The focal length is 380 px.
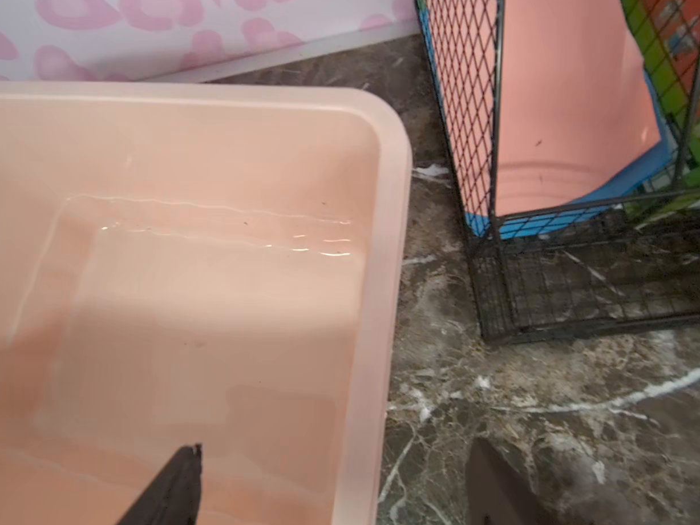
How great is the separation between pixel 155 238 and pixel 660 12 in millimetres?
390

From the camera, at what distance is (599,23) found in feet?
0.821

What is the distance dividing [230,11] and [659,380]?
1.423ft

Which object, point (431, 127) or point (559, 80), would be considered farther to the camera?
point (431, 127)

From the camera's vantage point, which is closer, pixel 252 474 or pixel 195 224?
pixel 252 474

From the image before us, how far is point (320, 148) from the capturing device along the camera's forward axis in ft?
0.641

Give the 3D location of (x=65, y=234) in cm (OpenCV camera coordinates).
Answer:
(-23.4, -2.2, 29.2)

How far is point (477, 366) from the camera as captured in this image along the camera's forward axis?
275mm

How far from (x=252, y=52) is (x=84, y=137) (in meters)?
0.228

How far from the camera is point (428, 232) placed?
0.305 meters

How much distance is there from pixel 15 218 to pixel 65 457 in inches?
6.40

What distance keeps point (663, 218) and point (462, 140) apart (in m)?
0.146

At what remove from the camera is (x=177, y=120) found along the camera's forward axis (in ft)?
0.632

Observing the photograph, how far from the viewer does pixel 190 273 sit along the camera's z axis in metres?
0.304

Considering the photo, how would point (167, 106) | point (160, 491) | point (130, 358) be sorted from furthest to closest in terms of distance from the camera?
point (130, 358), point (167, 106), point (160, 491)

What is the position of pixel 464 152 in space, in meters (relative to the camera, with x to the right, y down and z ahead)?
(0.085, -0.079, 0.300)

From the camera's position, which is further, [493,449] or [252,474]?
[252,474]

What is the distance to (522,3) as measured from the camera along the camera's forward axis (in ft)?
1.057

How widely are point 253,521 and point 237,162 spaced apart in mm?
209

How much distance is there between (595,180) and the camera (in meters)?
0.264

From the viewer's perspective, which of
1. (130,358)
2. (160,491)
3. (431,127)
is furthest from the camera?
(431,127)

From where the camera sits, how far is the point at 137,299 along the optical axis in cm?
30.0

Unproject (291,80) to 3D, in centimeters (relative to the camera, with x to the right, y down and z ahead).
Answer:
(-5.7, -16.3, 36.0)
